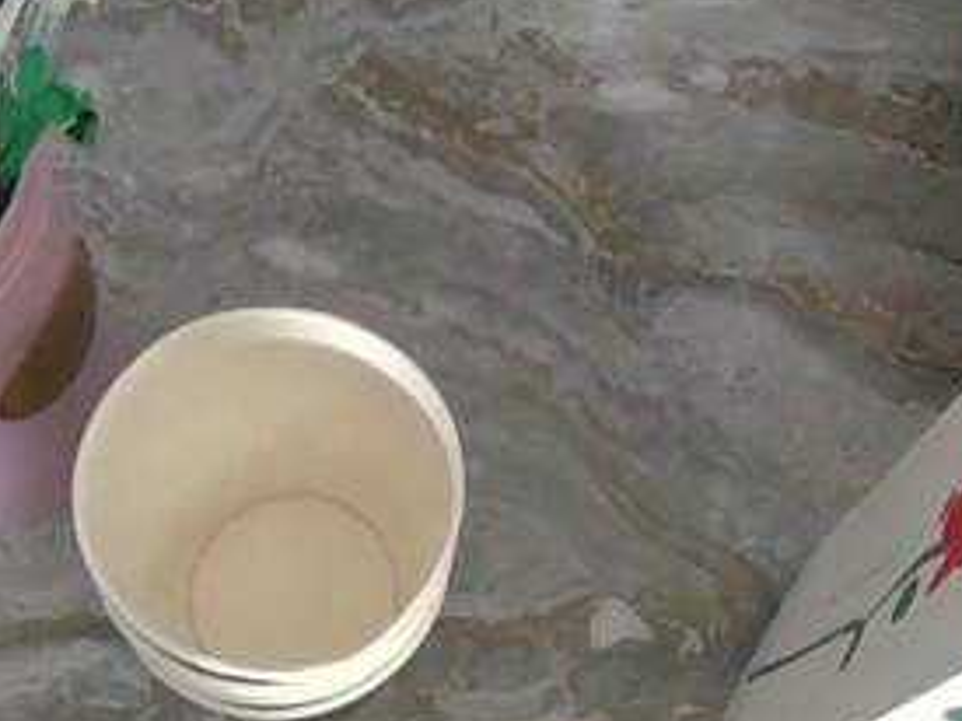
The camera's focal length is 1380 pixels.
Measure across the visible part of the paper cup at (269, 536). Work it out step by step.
True size ≈ 9.3 cm
Opposite edges: (269, 309), (269, 708)
Apparent size = 708 − 309 = 399 px
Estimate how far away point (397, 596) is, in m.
0.41
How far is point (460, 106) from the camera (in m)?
0.56
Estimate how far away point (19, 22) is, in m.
0.32
